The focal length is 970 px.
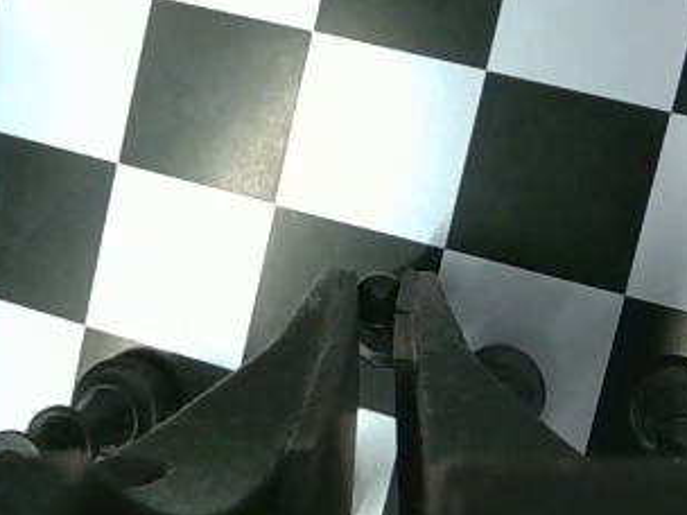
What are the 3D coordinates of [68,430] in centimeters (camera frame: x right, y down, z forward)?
(-4.4, 2.8, 16.5)

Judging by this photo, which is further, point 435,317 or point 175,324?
point 175,324

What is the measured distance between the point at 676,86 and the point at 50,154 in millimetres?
115

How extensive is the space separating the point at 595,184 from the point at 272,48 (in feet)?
0.203

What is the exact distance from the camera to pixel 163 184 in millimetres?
182

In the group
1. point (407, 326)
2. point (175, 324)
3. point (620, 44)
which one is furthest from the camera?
point (175, 324)

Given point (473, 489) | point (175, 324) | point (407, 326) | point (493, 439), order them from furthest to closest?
point (175, 324) → point (407, 326) → point (493, 439) → point (473, 489)

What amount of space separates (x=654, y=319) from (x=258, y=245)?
7.1 cm

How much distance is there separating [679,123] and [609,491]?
0.442ft

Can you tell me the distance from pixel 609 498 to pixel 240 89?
15.0 centimetres

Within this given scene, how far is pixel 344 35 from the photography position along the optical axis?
0.556 ft

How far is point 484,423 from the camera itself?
8.8 cm

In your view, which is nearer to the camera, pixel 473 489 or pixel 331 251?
pixel 473 489

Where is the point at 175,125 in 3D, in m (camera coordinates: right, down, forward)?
(-0.031, -0.024, 0.180)

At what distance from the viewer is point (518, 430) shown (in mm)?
86

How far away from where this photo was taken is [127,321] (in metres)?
0.188

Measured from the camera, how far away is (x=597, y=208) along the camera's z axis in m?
0.161

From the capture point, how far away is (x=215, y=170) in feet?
0.587

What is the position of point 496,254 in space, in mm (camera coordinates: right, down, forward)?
(27, -1, 167)

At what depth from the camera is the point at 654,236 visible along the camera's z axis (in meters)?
0.159

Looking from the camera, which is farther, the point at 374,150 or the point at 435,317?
the point at 374,150

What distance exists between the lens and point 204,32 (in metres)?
0.176

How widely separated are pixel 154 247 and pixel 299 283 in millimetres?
29
